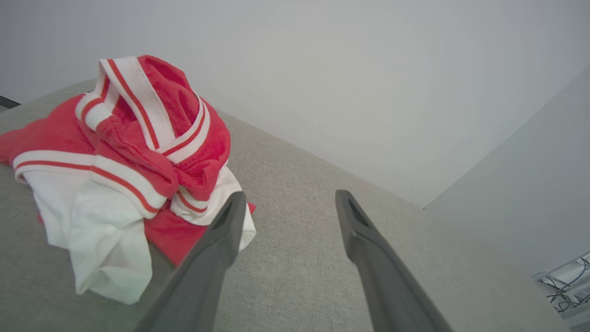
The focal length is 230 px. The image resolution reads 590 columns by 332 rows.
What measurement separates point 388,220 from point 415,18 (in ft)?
1.364

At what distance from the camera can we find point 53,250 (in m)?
0.157

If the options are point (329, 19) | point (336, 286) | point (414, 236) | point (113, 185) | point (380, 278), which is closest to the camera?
point (380, 278)

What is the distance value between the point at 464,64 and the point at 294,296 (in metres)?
0.611

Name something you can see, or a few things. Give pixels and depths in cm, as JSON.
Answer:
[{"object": "garment", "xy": [125, 157], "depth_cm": 14.6}]

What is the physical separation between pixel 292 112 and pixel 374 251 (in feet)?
1.732

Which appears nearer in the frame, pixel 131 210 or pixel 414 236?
pixel 131 210

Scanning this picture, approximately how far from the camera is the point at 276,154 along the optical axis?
1.192 ft

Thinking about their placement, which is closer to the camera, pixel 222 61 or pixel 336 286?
pixel 336 286

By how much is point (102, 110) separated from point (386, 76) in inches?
21.26

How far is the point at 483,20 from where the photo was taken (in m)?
0.461

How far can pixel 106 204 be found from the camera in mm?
141

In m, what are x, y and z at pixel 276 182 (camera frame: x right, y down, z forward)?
(-0.023, 0.033, 0.305)

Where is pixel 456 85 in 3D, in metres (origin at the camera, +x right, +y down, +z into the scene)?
(0.397, -0.179, 0.542)

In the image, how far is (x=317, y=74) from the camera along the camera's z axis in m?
0.524

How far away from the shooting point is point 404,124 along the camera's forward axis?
601 mm

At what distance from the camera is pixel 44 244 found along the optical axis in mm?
157

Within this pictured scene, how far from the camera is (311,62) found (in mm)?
508
